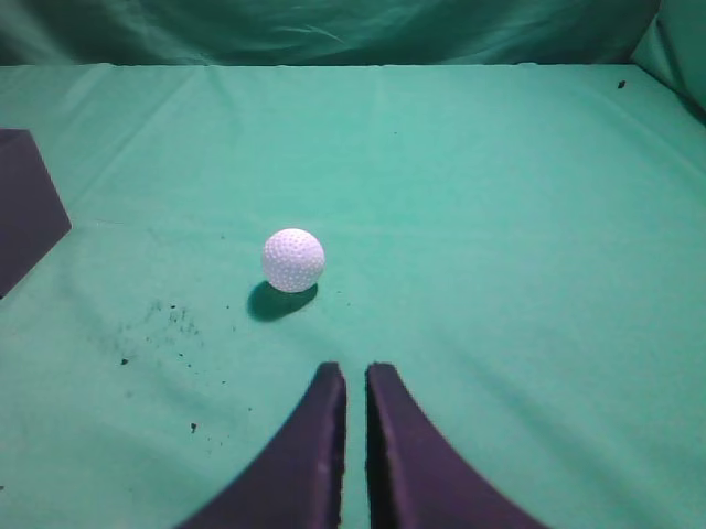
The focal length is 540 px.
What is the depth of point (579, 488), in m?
0.234
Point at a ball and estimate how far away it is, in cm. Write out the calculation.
Location: (293, 260)
Edge pixels: (293, 228), (293, 293)
Span in the image = 293 - 228 = 65 px
Physical span ≈ 4.0 cm
Distance from the camera = focal length · physical span / span in the image = 540 · 4.0 / 65 = 33.2 cm
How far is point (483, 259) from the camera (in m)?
0.360
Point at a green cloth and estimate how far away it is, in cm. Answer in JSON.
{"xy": [496, 222], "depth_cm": 39.2}
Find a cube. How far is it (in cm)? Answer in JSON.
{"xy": [24, 204], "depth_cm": 36.3}
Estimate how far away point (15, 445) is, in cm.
26.2
